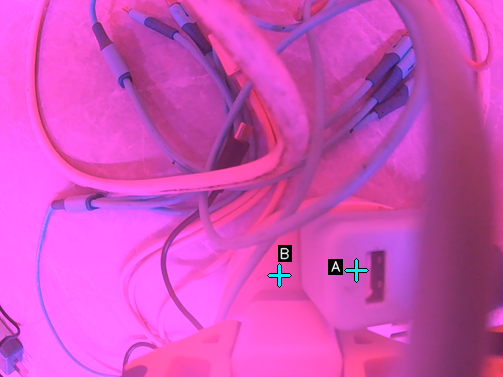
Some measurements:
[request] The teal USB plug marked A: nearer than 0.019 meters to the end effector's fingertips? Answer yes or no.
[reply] no
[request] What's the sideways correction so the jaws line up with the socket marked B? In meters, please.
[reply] 0.006 to the right
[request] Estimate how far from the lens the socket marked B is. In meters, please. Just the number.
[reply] 0.104
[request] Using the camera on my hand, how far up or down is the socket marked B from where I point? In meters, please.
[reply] 0.005 up
